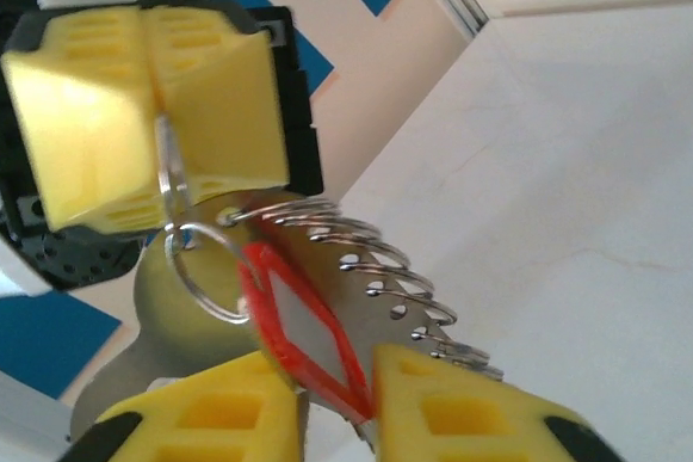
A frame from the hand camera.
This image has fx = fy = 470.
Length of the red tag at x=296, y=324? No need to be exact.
My estimate is 3 cm.
